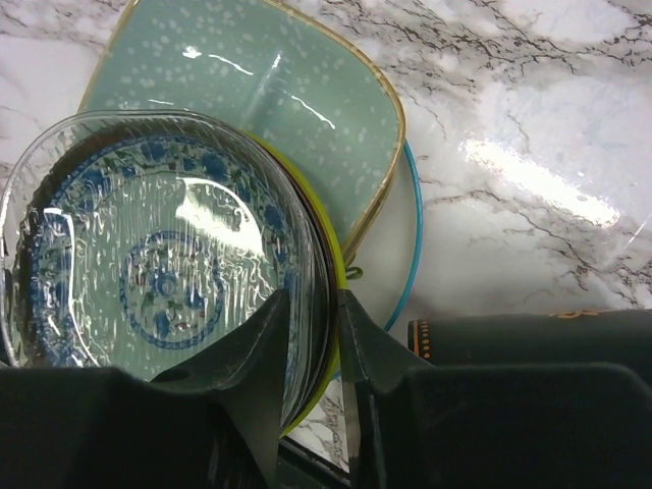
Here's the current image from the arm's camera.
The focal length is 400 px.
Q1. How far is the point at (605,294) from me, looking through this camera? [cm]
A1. Approx. 21.3 cm.

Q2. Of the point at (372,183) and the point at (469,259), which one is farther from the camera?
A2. The point at (469,259).

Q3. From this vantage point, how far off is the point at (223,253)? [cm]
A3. Approx. 17.2 cm.

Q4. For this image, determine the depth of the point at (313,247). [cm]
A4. Approx. 14.8 cm.

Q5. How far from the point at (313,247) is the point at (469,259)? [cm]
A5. Approx. 11.3 cm.

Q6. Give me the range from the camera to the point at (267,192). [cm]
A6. Approx. 15.6 cm.

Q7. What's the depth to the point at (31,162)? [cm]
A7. Approx. 17.0 cm.

